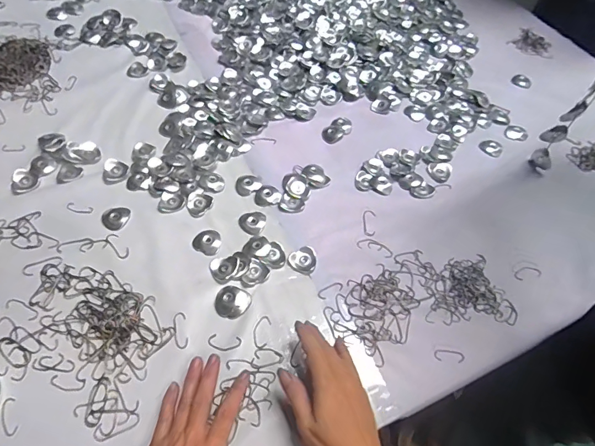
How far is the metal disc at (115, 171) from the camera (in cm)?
59.5
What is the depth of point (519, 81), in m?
0.79
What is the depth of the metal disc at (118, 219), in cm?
55.6
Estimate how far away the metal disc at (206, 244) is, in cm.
54.3
